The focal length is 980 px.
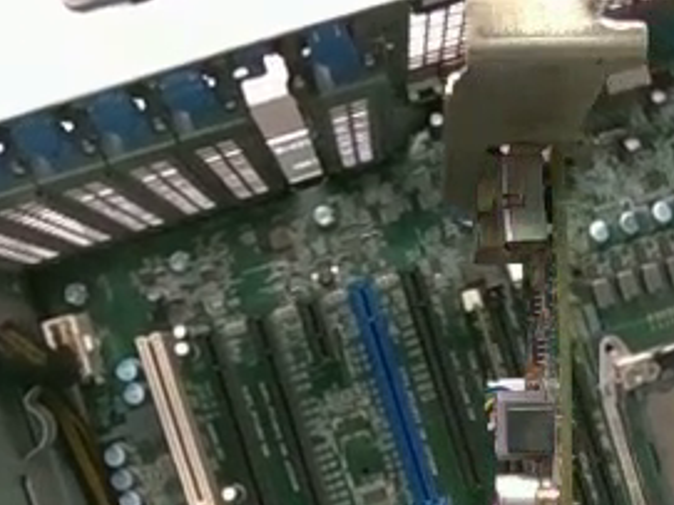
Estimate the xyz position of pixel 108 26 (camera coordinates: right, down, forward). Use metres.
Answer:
(-0.053, -0.052, 0.249)

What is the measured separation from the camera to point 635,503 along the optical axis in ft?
1.21

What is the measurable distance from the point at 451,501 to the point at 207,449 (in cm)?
9.7

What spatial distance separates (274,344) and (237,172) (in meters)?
0.08

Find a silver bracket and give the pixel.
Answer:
(526, 63)

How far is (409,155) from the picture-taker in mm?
392

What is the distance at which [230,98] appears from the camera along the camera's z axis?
11.31 inches

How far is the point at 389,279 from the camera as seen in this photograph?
385mm

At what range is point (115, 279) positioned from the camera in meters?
0.39

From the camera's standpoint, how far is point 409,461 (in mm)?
370

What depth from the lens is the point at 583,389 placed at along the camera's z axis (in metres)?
0.38

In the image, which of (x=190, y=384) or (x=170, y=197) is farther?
(x=190, y=384)

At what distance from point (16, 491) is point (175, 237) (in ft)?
0.39

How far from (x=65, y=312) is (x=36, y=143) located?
12.9 centimetres

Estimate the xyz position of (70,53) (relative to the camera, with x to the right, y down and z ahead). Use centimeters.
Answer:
(-6.2, -4.6, 24.9)

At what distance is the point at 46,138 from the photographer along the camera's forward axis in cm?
27.9

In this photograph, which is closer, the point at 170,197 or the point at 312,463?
the point at 170,197

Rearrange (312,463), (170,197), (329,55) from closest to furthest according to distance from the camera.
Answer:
(329,55) → (170,197) → (312,463)
